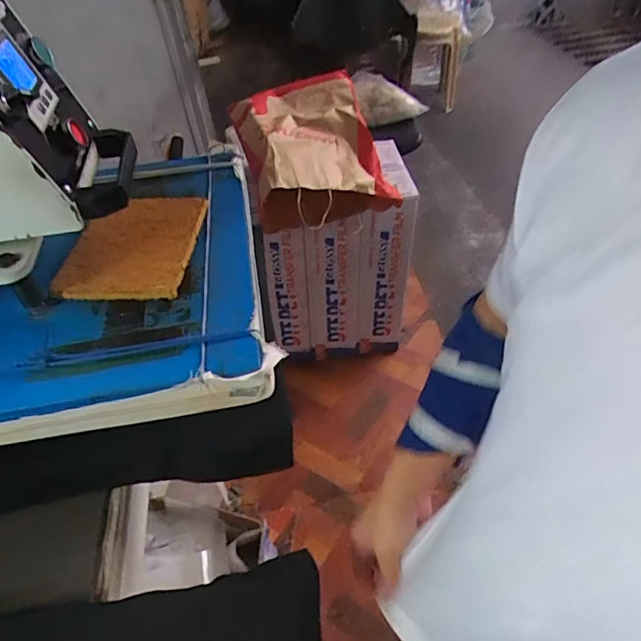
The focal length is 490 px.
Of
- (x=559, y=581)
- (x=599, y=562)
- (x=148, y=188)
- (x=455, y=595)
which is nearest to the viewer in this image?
(x=599, y=562)

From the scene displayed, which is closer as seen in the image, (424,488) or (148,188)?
(424,488)

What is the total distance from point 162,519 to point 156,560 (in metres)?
0.077

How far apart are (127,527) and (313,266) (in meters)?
0.944

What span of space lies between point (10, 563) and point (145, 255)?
1.265ft

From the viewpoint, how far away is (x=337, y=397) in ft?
5.379

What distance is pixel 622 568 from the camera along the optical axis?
22.9 cm

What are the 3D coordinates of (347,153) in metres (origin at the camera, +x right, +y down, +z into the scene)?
(0.066, -0.404, 1.193)

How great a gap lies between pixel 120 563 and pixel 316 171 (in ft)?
2.855

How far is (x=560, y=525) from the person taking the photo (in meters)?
0.263

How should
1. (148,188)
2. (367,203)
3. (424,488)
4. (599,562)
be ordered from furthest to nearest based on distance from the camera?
(367,203) → (148,188) → (424,488) → (599,562)

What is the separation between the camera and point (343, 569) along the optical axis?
1.234 meters

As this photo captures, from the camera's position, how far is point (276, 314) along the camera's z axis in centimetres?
156.6

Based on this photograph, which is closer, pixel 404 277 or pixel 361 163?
pixel 361 163

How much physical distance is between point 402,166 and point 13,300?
43.74 inches

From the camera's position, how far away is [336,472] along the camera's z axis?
146.6cm

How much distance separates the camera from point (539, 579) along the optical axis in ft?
0.929

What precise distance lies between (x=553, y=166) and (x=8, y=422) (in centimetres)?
48.0

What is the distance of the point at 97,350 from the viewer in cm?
48.0

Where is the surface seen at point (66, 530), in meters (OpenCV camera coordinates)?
(-0.301, 0.249, 0.584)

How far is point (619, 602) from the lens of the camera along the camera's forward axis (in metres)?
0.234

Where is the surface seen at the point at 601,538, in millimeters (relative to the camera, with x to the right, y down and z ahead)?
(135, 105, 238)
